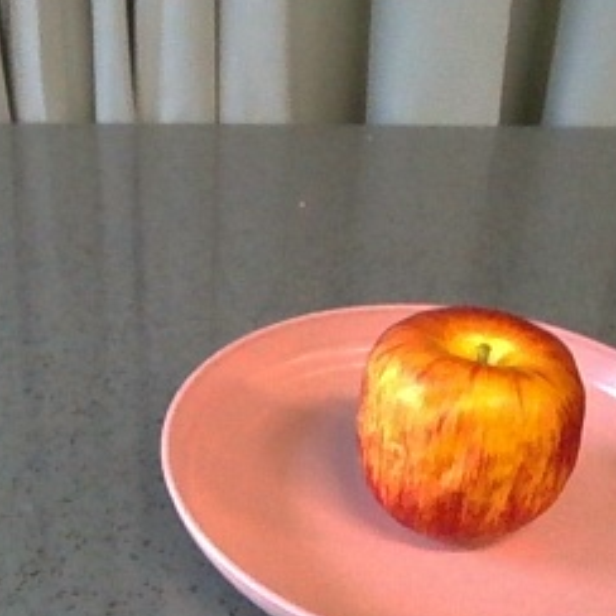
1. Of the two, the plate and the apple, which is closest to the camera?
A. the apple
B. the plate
A.
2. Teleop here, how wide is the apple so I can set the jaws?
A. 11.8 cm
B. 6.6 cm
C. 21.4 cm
B.
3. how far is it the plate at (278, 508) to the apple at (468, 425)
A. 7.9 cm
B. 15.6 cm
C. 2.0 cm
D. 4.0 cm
A.
